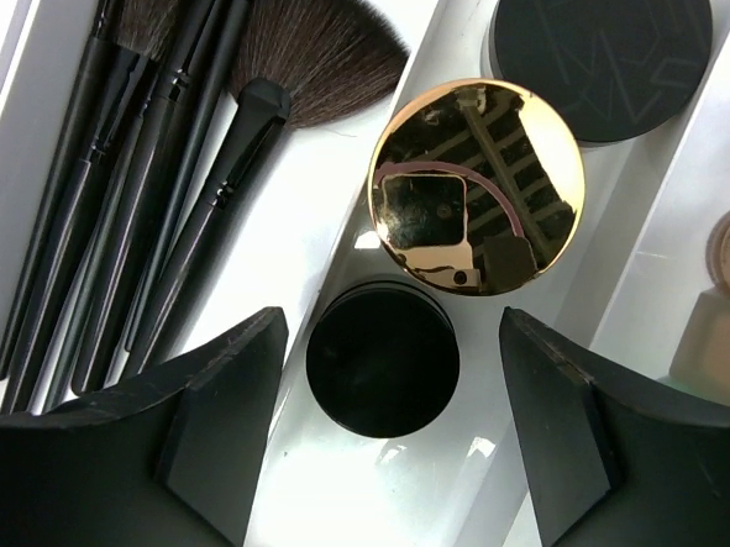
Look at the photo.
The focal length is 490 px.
Operator: If the gold-lidded jar at (478, 187) and the larger black compact at (602, 33) swapped places, which way would the larger black compact at (602, 33) have to move across the image, right or left?
Robot: left
Operator: Putting the gold-lidded jar at (478, 187) and the larger black compact at (602, 33) in a lunchbox without changing their sideways order in the image, on which side does the gold-lidded jar at (478, 187) end up: right or left?
Robot: left
